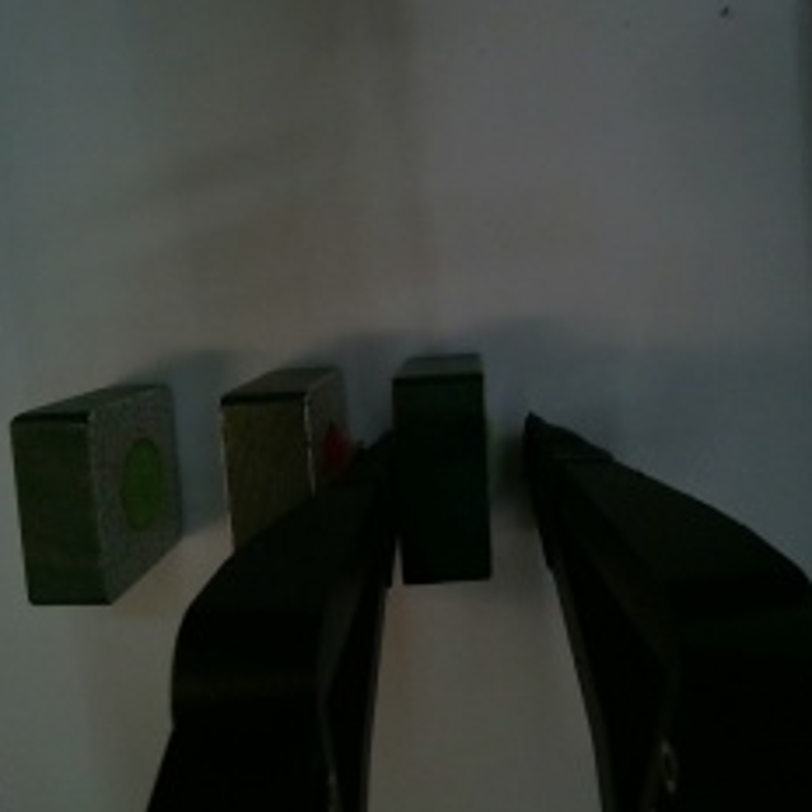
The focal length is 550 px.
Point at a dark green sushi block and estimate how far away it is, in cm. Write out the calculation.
Position in the image: (442, 474)
Edge pixels: (399, 470), (483, 467)
Size in pixels = sqrt((483 - 399)^2 + (470 - 467)^2) = 84 px
Physical size ≈ 1.9 cm
Distance from the camera = focal length * physical size / size in pixels = 550 * 1.9 / 84 = 12.4 cm
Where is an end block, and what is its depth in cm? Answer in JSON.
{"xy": [92, 502], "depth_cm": 13.1}
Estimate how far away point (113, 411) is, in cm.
13.8
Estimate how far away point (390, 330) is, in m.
0.16
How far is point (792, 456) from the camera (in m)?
0.16
